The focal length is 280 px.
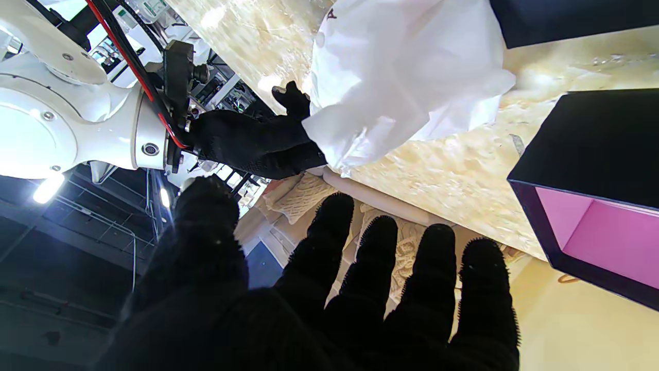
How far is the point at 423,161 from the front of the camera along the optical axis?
0.423 metres

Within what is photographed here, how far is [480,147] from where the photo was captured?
302mm

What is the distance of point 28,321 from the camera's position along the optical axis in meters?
2.832

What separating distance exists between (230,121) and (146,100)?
0.066 m

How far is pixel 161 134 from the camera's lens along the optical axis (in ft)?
0.760

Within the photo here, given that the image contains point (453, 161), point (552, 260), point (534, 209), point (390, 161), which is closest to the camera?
point (534, 209)

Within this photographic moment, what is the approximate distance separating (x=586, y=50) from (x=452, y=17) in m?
0.087

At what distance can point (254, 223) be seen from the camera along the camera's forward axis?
38.95 inches

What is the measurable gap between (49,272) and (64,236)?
1.771 ft

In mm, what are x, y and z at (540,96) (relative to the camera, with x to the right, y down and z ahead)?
(157, -69, 205)

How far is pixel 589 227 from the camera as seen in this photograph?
23.9 centimetres

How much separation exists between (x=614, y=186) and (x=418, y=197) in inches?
16.88

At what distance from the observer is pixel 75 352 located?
115.82 inches

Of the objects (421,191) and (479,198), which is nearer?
(479,198)

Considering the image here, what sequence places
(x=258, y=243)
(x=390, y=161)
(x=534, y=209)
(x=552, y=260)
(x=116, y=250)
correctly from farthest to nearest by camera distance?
(x=116, y=250)
(x=258, y=243)
(x=390, y=161)
(x=552, y=260)
(x=534, y=209)

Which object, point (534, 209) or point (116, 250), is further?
point (116, 250)

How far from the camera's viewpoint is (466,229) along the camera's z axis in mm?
530

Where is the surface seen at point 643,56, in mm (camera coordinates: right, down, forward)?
(168, -70, 144)

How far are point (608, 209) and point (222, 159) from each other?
34.4 centimetres

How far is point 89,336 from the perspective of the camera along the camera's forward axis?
3131mm

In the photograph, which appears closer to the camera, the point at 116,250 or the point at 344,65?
the point at 344,65

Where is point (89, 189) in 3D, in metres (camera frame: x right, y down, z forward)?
(-3.454, -0.004, 4.050)

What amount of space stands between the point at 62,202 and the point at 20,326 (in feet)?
5.516
